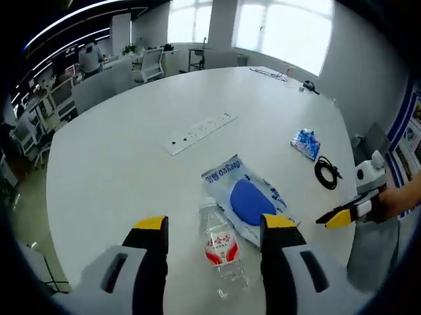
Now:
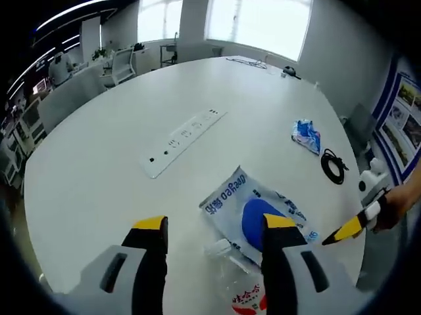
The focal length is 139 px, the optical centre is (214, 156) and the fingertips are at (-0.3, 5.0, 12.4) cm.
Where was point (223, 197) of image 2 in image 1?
[220, 173]
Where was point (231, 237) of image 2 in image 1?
[220, 201]
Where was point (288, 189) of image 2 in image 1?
[277, 181]
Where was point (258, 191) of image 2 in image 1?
[248, 175]
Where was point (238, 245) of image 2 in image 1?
[223, 208]
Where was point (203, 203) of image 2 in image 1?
[204, 174]
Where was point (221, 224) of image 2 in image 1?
[215, 191]
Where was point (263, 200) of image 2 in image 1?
[252, 183]
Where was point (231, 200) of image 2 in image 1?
[226, 177]
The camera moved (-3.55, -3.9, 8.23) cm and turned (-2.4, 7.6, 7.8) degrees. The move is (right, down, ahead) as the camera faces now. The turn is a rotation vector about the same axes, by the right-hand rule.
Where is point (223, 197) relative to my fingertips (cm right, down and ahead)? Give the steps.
Match in image 1: (220, 173)
Lens distortion: small
Without the rotation = (220, 173) rotated by (2.4, -7.6, -7.8) degrees = (203, 167)
Disparity in y = 167 − 197 = -30 px
Pixels from centre = 167 − 156 = 11 px
Depth = (focal length × move down − pixels from centre × move ahead) / disparity = (139 × (-3.9) − 11 × 8.23) / (-30) = (-542.1 − 90.53) / (-30) = -632.63 / (-30) = 21.1 cm
Right of the camera ≈ 1.4 cm
Down from the camera ≈ 6.4 cm
From the fingertips = (right, down, depth) − fingertips = (1.4, 6.4, 21.1) − (-0.3, 5.0, 12.4) = (1.7, 1.4, 8.7) cm
Between the fingers? no
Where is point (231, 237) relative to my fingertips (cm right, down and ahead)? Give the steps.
Match in image 1: (220, 201)
Lens distortion: too large to triangulate
Depth ≈ 17.1 cm
Right of the camera ≈ 2.4 cm
Down from the camera ≈ 11.5 cm
From the fingertips = (right, down, depth) − fingertips = (2.4, 11.5, 17.1) − (-0.3, 5.0, 12.4) = (2.7, 6.5, 4.7) cm
Between the fingers? no
